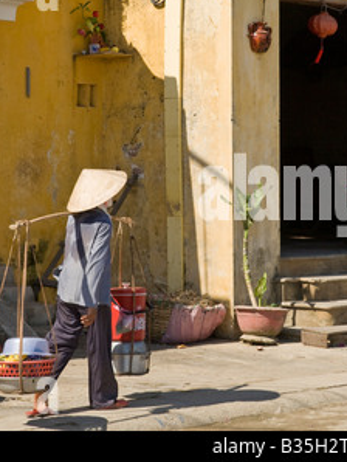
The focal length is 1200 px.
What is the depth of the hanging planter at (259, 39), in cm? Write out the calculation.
Opposite edges: (259, 21), (259, 53)
Actual size ~ 33.6 cm
Size in the image = 53 - 21 = 32 px
Depth = focal length * actual size / size in the image = 1200 * 33.6 / 32 = 1260.0 cm
